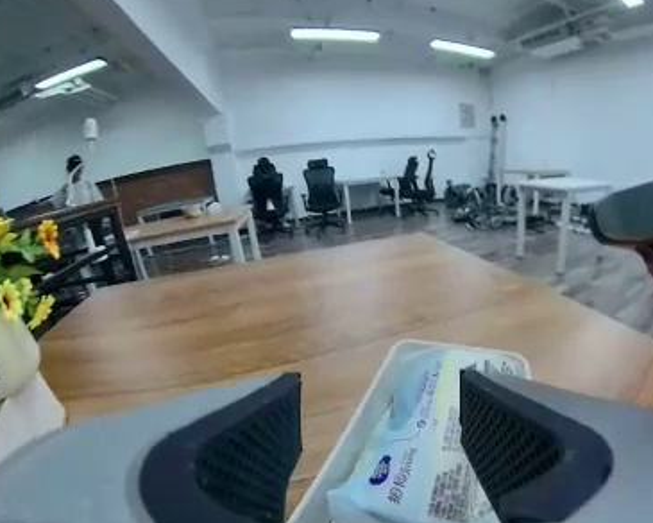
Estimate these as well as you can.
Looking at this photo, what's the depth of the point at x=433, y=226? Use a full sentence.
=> The camera depth at the point at x=433, y=226 is 388 centimetres.
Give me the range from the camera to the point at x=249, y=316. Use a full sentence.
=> Measured from the camera, the point at x=249, y=316 is 51 centimetres away.
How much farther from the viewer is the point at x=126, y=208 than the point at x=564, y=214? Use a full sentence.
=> The camera's distance to the point at x=126, y=208 is greater than its distance to the point at x=564, y=214 by 282 centimetres.
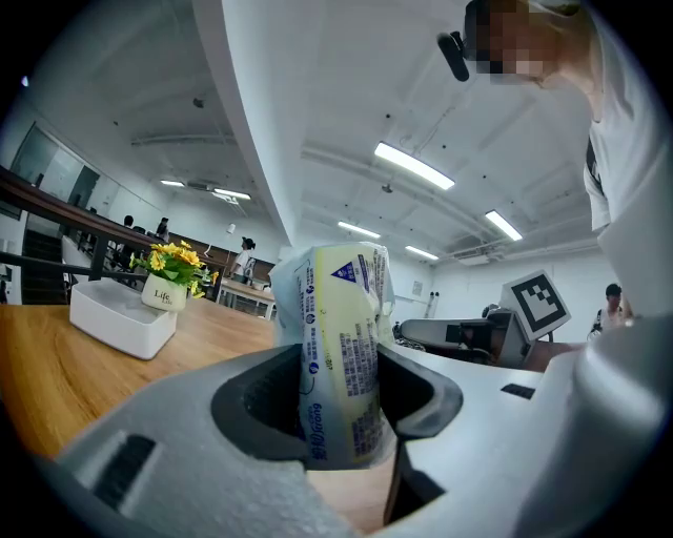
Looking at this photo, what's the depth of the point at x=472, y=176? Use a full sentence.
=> The camera depth at the point at x=472, y=176 is 226 centimetres.
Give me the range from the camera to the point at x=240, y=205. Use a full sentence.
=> Measured from the camera, the point at x=240, y=205 is 450 centimetres away.
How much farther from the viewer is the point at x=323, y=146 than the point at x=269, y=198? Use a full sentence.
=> The camera's distance to the point at x=323, y=146 is greater than its distance to the point at x=269, y=198 by 42 centimetres.
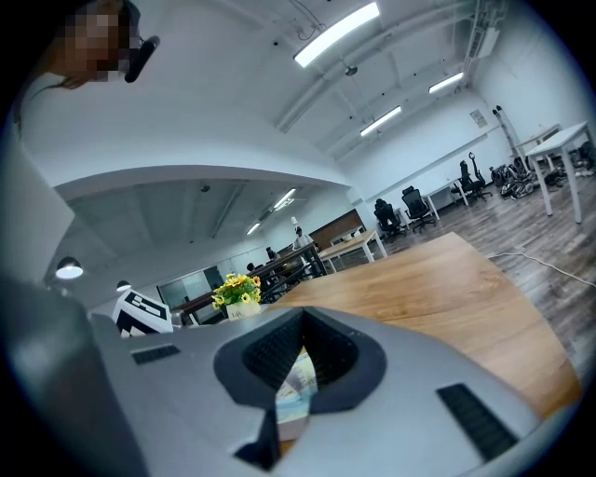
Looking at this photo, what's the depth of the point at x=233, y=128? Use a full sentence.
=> The camera depth at the point at x=233, y=128 is 166 centimetres.
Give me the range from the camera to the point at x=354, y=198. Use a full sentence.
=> Measured from the camera, the point at x=354, y=198 is 475 centimetres away.
